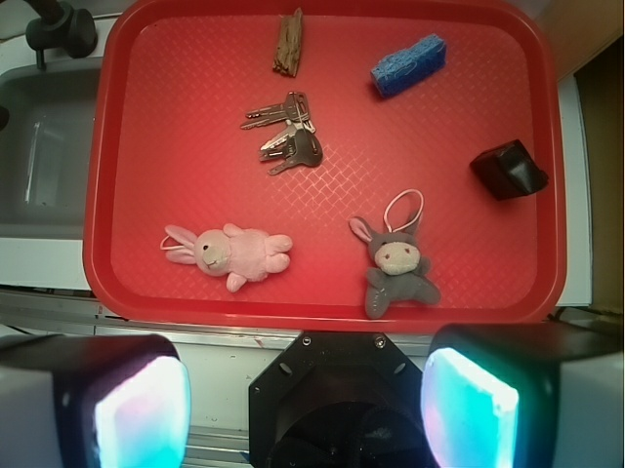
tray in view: true
